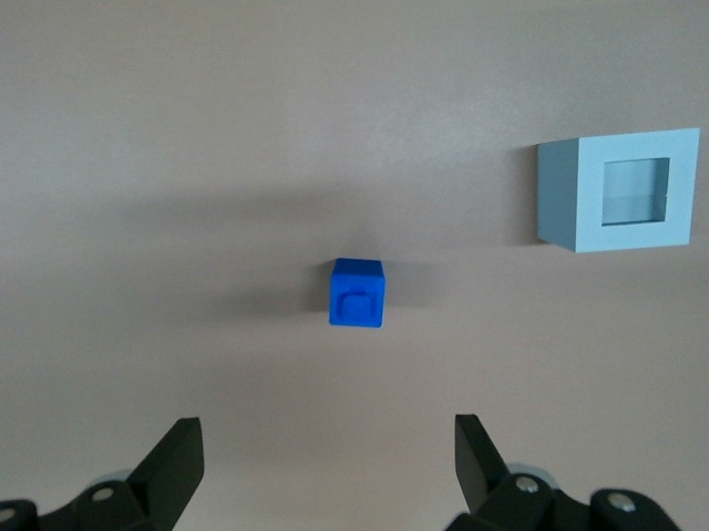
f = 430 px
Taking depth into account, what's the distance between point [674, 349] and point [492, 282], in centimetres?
It's about 20.8 centimetres.
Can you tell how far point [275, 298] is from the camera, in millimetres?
That's 435 millimetres.
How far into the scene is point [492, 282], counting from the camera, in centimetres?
42.9 centimetres, roughly.
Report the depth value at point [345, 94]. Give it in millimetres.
Approximately 390 millimetres.
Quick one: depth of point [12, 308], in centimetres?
About 43.8 centimetres from the camera.
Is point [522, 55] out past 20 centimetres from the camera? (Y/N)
Y
